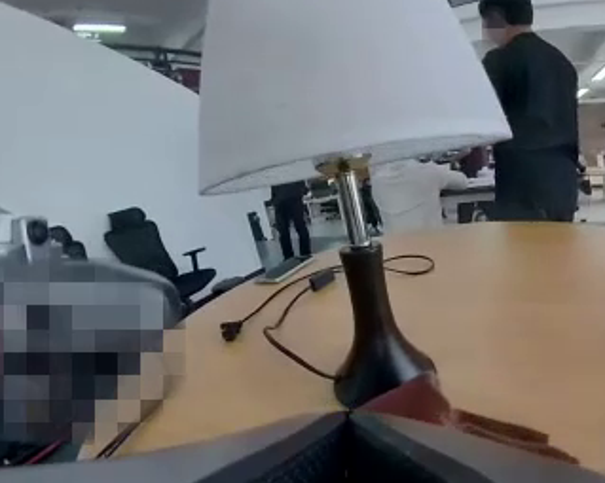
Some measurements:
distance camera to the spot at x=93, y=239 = 1992 mm
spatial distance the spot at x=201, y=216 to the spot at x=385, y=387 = 2891 mm
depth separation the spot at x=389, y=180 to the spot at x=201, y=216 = 1353 mm
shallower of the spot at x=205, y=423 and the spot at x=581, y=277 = the spot at x=205, y=423
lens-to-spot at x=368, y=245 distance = 210 mm
